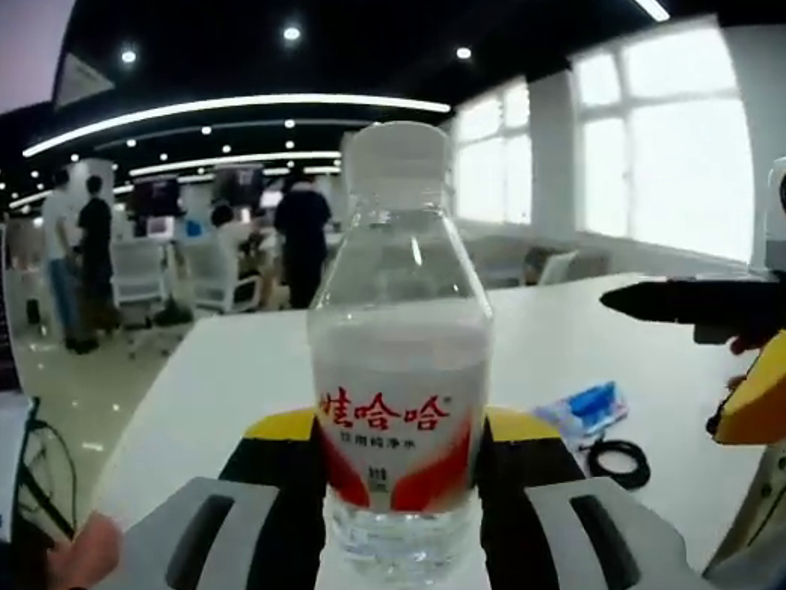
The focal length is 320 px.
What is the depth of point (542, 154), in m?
2.92
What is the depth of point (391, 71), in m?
3.47
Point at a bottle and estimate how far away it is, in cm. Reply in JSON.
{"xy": [400, 317], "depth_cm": 7.8}
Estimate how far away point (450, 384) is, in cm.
7.6
